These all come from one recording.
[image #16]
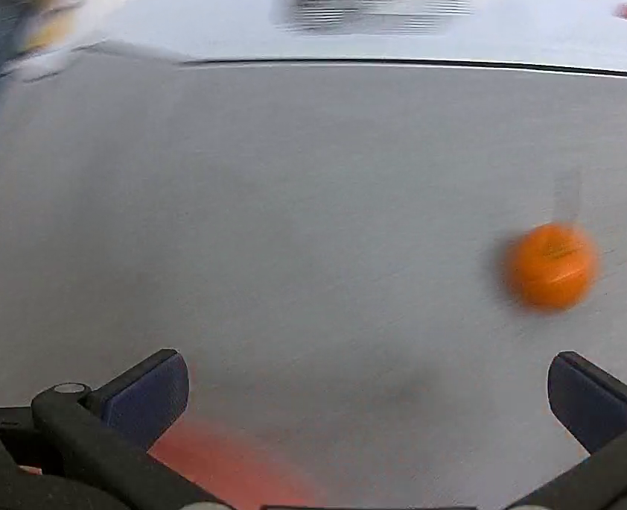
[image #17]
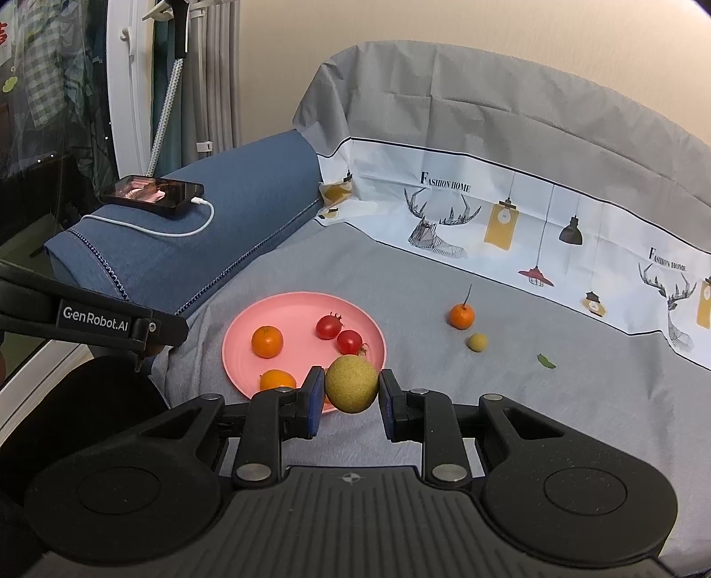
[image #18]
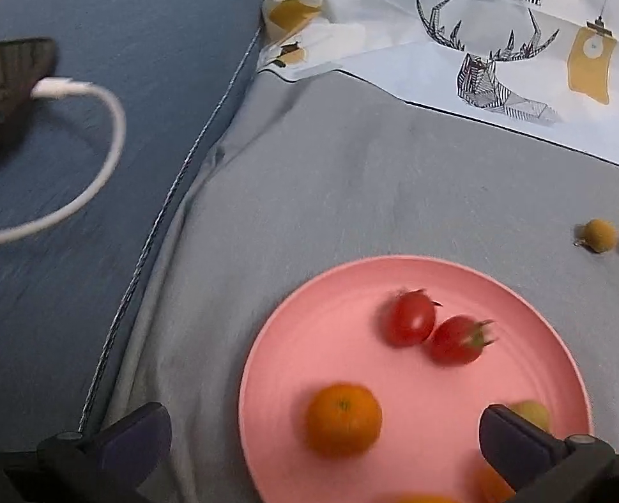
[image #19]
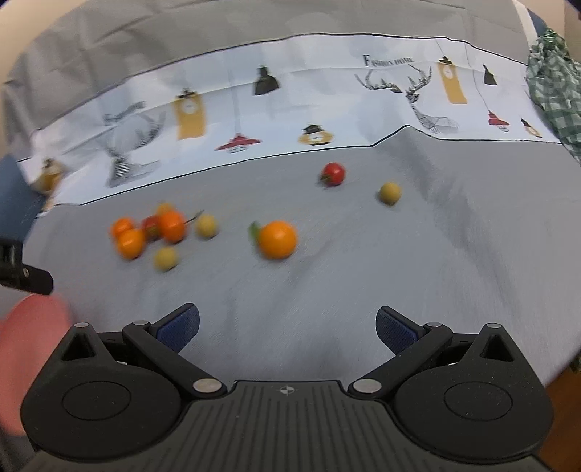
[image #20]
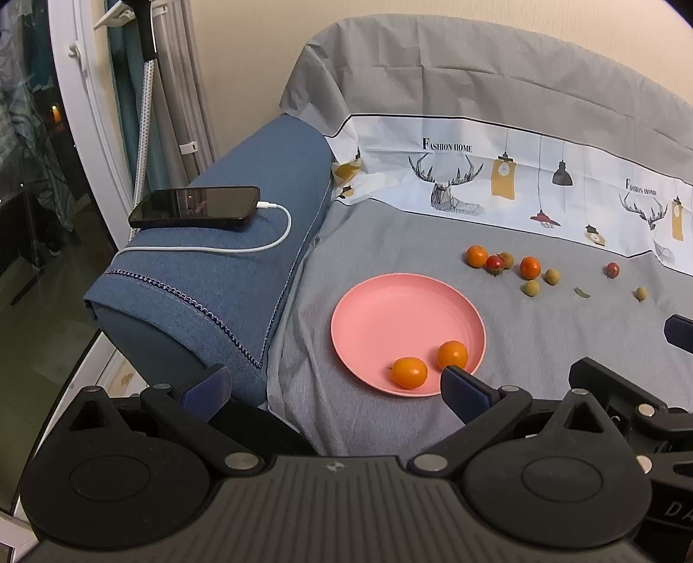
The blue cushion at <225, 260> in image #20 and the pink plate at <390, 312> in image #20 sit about 23.4 cm from each other.
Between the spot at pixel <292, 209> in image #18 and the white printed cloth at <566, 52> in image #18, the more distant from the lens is the white printed cloth at <566, 52> in image #18.
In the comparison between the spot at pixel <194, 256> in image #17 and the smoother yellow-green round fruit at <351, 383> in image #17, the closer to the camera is the smoother yellow-green round fruit at <351, 383> in image #17.
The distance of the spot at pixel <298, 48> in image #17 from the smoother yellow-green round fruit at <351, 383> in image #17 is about 109.0 cm.
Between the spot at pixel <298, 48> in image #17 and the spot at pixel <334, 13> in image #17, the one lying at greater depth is the spot at pixel <298, 48> in image #17.
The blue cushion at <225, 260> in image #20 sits 32.2 cm from the camera.
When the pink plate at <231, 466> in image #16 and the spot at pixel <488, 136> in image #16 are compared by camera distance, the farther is the spot at pixel <488, 136> in image #16.
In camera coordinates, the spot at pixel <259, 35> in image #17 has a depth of 83.4 cm.
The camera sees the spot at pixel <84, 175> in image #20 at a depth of 75.6 cm.
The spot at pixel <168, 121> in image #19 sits 50.2 cm from the camera.
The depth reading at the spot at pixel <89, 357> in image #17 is 87.9 cm.
